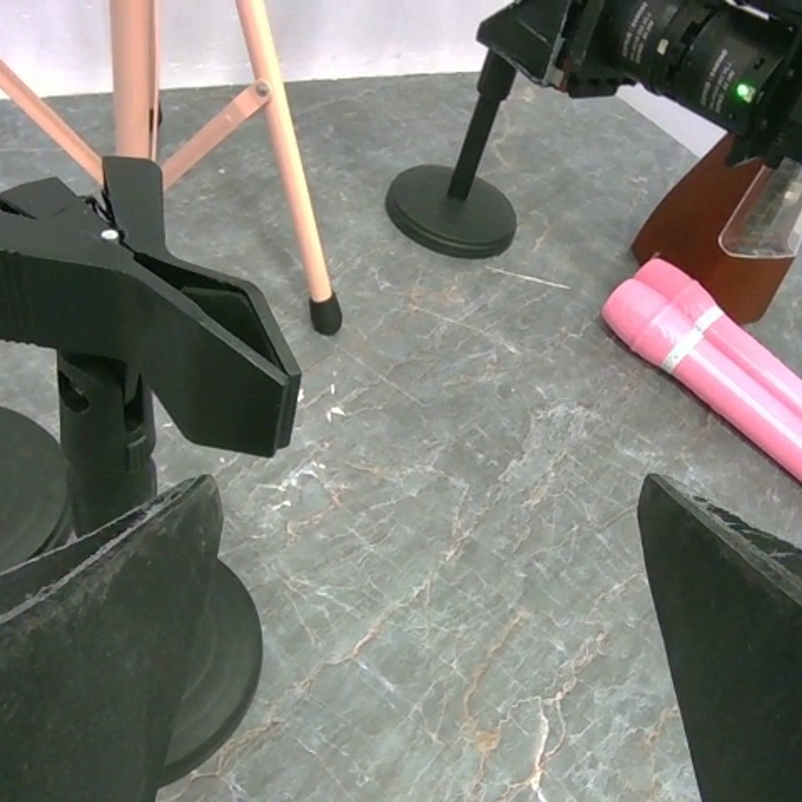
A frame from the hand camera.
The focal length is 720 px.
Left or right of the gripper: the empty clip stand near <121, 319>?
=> left
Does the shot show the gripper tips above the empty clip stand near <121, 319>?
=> no
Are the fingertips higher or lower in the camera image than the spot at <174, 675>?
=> higher
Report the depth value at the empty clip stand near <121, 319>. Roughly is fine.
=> 146 millimetres
